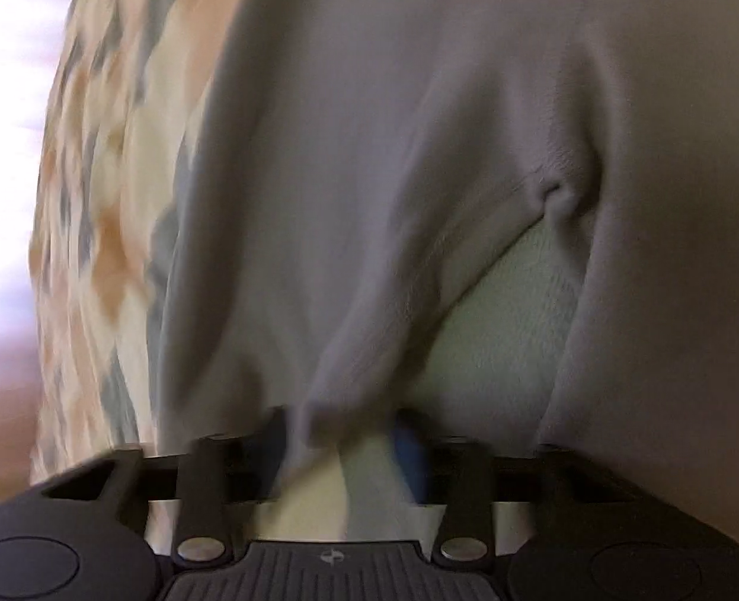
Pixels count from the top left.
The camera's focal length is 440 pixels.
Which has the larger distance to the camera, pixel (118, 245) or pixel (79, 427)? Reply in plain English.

Pixel (79, 427) is the farther one.

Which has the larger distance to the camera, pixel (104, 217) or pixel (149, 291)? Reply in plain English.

Pixel (104, 217) is the farther one.

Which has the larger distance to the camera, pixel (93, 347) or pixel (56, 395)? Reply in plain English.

Pixel (56, 395) is the farther one.

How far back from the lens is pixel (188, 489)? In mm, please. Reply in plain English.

Looks like 69 millimetres.

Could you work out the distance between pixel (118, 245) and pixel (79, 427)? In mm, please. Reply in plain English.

approx 445 millimetres

